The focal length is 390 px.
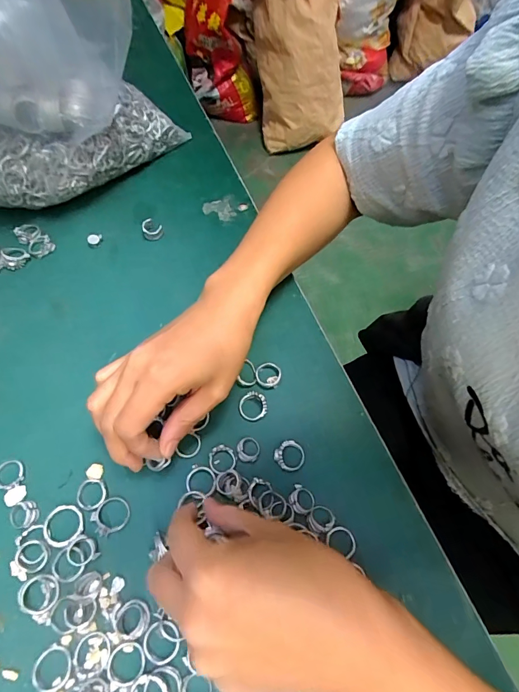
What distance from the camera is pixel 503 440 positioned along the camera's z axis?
0.773 ft

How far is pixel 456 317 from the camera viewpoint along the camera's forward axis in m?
0.253

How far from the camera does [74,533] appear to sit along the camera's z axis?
0.261 m

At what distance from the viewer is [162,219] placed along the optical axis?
15.37 inches

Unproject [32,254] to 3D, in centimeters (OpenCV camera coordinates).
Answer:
(-21.3, -8.6, 36.5)

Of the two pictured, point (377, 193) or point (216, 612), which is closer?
point (216, 612)

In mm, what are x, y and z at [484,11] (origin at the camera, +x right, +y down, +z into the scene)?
(1073, -1595, 1852)

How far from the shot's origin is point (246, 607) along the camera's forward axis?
162mm

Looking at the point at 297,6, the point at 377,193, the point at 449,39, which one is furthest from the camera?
the point at 449,39

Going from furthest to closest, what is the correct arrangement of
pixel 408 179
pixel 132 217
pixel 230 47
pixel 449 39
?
pixel 449 39 > pixel 230 47 > pixel 132 217 > pixel 408 179

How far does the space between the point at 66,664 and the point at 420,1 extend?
231.6cm

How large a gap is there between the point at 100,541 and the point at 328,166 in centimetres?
34.4

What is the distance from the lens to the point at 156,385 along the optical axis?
226mm

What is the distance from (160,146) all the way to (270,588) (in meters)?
0.429

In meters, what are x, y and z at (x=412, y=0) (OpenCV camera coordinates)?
(0.648, -1.464, 1.646)

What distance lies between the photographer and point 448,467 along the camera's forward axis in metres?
0.386

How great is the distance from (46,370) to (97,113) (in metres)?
0.240

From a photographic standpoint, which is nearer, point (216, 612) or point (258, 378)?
point (216, 612)

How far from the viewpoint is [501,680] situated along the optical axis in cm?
23.7

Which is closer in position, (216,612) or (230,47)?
(216,612)

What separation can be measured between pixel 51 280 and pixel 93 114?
6.16 inches

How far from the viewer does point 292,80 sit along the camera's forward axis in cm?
146.8

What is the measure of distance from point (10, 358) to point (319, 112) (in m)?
1.453
